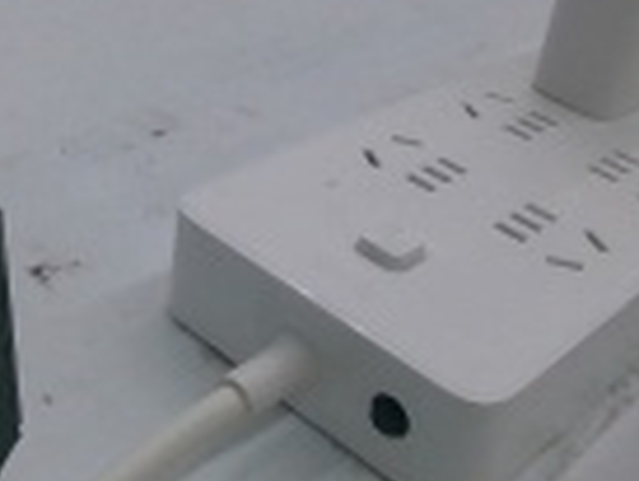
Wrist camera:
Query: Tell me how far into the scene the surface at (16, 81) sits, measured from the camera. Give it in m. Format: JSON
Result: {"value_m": 0.319}
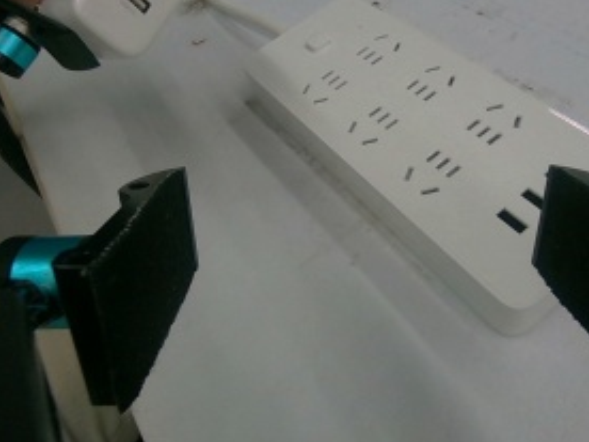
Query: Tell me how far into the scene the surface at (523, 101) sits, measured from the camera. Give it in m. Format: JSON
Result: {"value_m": 0.204}
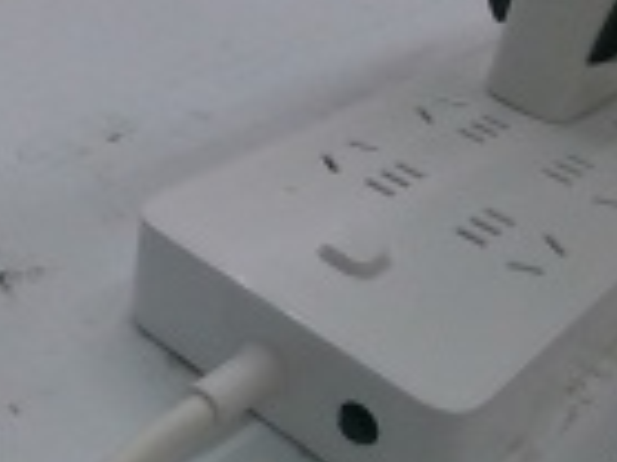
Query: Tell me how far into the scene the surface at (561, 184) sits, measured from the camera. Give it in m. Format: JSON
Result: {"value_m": 0.245}
